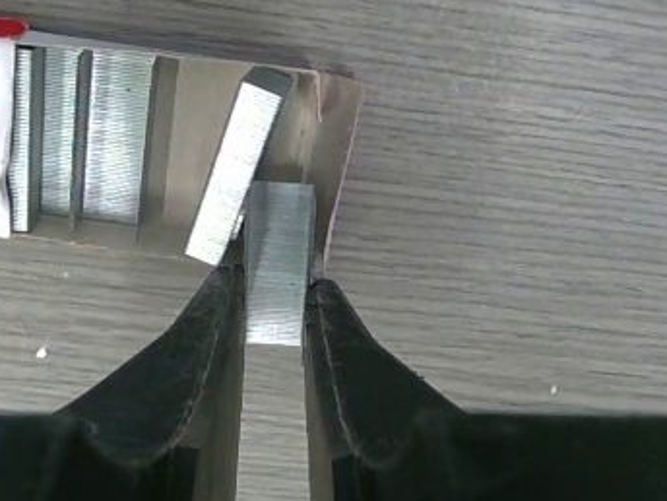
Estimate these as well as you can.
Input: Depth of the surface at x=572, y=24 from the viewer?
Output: about 138 millimeters
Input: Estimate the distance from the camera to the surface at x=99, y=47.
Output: about 132 millimeters
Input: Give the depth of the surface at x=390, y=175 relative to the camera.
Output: about 151 millimeters
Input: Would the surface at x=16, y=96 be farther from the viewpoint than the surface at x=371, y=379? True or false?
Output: true
